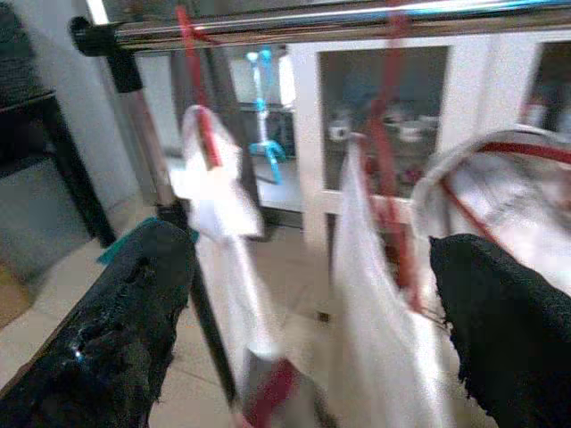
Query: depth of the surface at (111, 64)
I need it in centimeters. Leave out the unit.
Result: 32.3
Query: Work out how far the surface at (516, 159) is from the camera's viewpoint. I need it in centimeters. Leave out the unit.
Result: 30.0
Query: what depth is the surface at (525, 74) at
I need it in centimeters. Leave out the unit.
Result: 60.6
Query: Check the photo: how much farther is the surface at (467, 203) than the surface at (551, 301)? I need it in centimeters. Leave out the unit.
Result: 25.1
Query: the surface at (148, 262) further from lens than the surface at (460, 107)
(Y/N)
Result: N
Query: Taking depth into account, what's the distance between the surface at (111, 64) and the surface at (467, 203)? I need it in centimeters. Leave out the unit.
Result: 33.9
